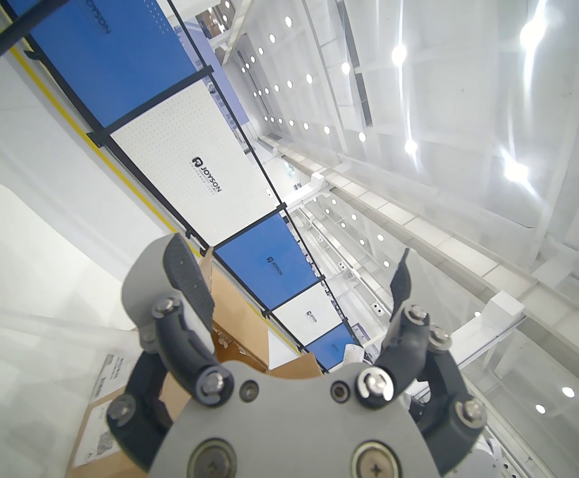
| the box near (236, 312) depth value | 0.519 m. |
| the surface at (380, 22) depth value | 7.176 m. |
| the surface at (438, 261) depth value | 8.690 m. |
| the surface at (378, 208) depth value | 10.782 m. |
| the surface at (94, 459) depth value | 0.214 m. |
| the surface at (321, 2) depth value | 8.355 m. |
